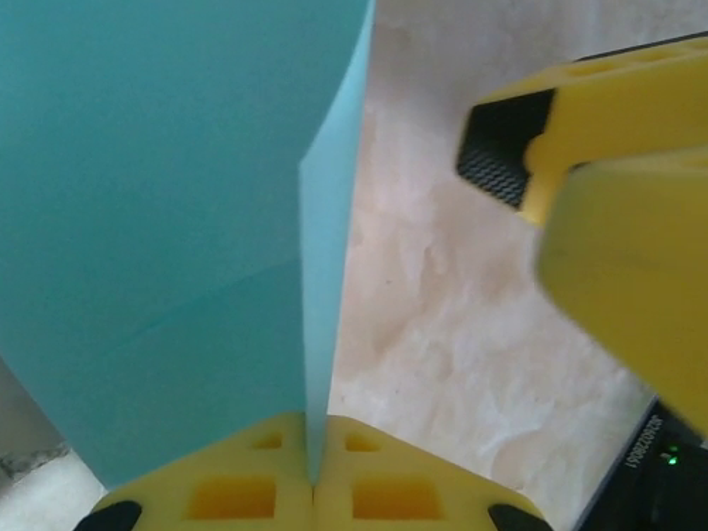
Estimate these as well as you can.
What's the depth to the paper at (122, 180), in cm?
9.7 cm
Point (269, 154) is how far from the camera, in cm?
11.2 cm
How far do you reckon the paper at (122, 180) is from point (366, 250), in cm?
6.9 cm
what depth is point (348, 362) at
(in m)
0.148 m
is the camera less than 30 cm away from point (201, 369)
Yes
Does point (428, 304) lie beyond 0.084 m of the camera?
Yes
